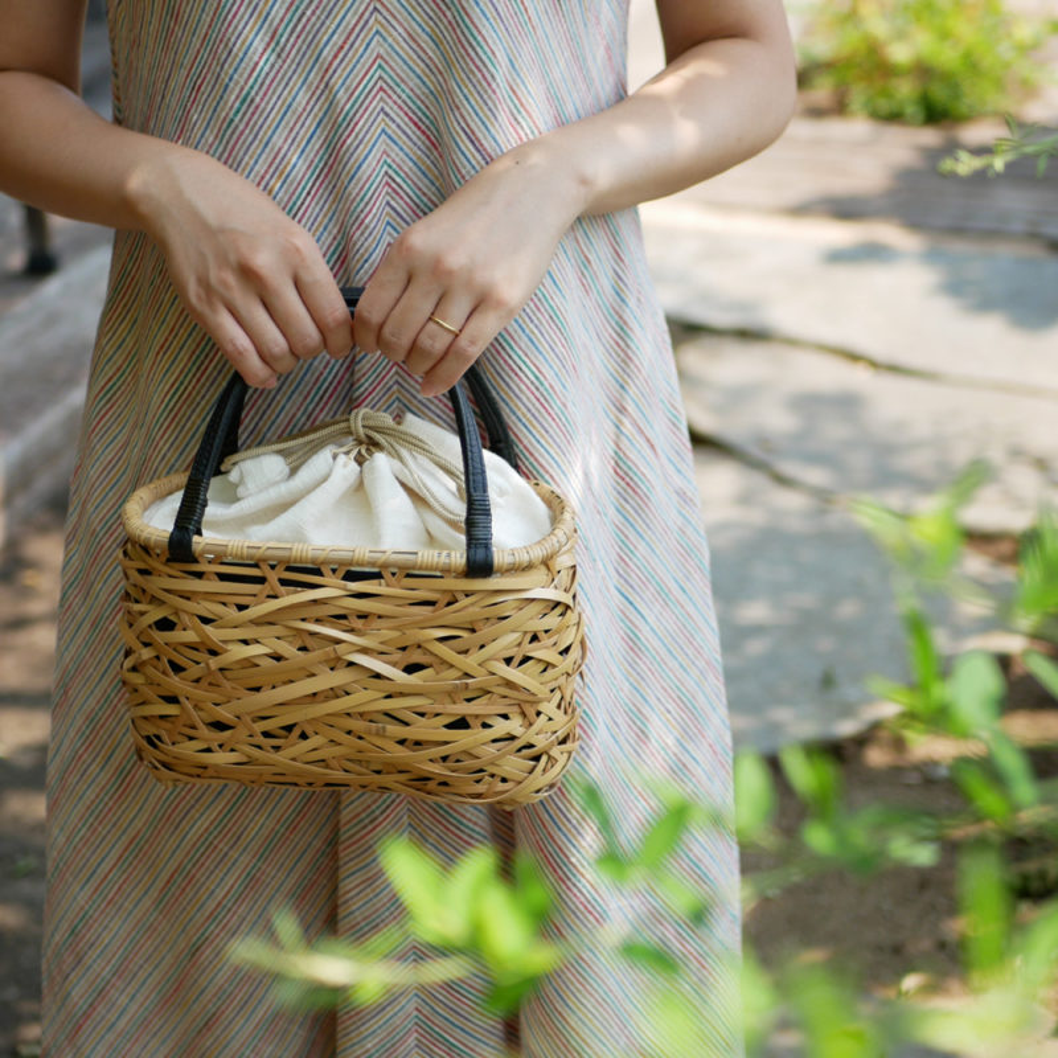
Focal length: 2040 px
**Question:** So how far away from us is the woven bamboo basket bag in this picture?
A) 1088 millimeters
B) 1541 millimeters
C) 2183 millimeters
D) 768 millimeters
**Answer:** A) 1088 millimeters

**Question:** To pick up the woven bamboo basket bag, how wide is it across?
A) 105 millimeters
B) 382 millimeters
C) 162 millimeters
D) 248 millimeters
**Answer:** D) 248 millimeters

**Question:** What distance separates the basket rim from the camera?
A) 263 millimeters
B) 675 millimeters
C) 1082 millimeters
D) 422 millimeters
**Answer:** C) 1082 millimeters

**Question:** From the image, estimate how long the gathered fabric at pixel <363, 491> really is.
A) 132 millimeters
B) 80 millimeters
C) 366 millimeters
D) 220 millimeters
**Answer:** D) 220 millimeters

